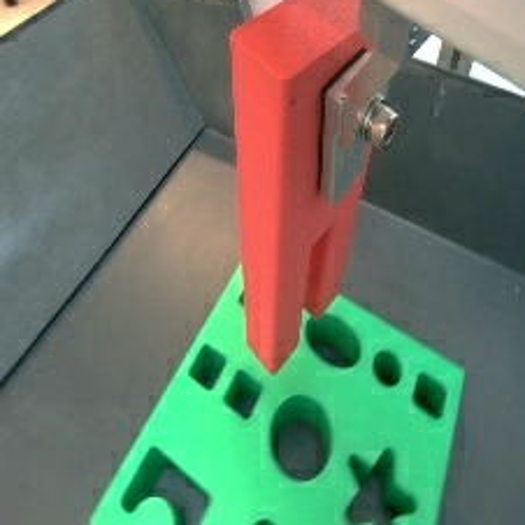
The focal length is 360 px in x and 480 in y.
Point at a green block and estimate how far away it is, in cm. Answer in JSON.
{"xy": [382, 405], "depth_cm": 31.2}
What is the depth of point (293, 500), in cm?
27.6
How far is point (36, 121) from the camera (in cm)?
41.5
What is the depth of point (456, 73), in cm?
39.1
